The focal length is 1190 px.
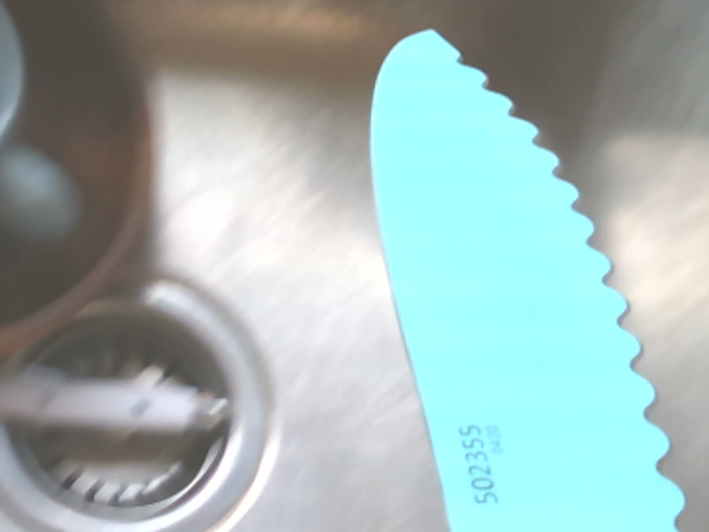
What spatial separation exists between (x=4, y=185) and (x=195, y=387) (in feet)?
0.339

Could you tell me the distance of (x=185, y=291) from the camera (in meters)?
0.434

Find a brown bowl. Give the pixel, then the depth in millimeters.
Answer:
(95, 232), 419 millimeters

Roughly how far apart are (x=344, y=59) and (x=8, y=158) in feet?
0.481

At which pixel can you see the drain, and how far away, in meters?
[124, 430], 0.421 meters

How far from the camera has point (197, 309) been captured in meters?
0.434

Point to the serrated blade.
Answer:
(525, 381)

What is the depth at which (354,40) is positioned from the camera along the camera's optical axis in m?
0.463

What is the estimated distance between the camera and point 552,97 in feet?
1.476

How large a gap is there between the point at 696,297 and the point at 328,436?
0.142 metres

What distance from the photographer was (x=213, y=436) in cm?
42.5

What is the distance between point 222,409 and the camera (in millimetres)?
427

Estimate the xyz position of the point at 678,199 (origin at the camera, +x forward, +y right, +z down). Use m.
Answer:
(0.363, 0.096, -0.020)

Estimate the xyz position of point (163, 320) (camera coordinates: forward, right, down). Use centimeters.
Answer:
(43.1, -7.0, 2.0)

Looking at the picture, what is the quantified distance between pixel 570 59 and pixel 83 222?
18.2cm

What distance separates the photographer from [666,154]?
1.210 ft

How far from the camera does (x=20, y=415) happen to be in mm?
411
